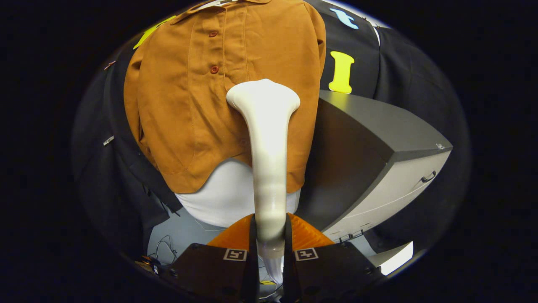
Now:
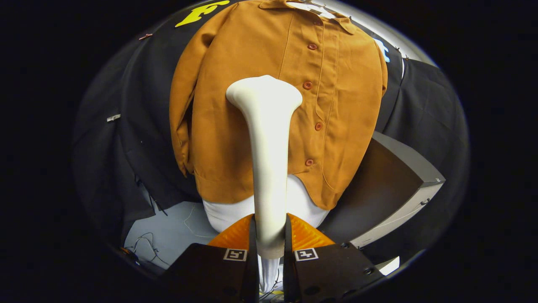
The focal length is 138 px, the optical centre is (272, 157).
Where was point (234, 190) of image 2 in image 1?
[188, 179]
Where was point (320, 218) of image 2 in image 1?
[293, 203]
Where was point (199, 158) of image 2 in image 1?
[157, 158]
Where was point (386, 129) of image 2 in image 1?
[376, 94]
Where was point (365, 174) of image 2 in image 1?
[323, 146]
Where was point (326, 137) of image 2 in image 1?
hidden
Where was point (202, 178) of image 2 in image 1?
[164, 174]
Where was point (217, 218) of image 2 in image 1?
[190, 207]
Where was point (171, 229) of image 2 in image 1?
[183, 228]
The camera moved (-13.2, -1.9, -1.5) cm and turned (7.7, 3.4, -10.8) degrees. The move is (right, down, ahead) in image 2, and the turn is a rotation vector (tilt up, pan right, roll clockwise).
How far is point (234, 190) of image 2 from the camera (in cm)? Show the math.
Match in image 1: (188, 179)
Lens distortion: too large to triangulate
Depth by eye ≈ 24.4 cm
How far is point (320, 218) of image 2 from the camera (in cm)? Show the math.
Match in image 1: (293, 203)
Lens distortion: too large to triangulate
Depth by eye ≈ 33.3 cm
